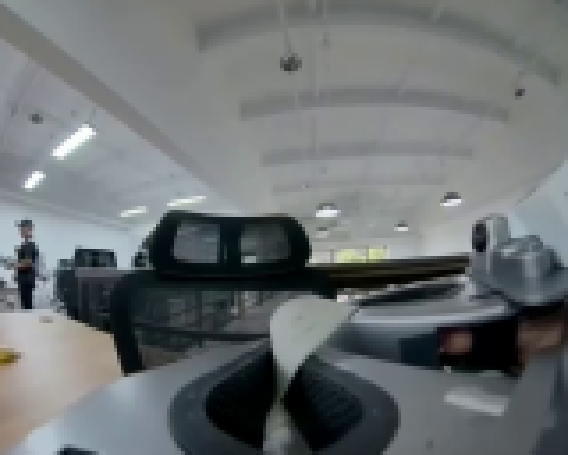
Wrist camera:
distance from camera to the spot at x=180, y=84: 1.56 m.
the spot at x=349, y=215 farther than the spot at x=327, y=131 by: 2.60 m.
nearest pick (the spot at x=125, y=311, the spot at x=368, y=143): The spot at x=125, y=311.
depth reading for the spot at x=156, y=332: 0.30 m.
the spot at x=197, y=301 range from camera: 0.36 m.
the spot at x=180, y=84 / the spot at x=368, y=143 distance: 3.88 m.
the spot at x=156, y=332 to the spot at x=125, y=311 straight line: 0.08 m.
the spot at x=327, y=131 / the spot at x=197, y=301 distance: 4.08 m.
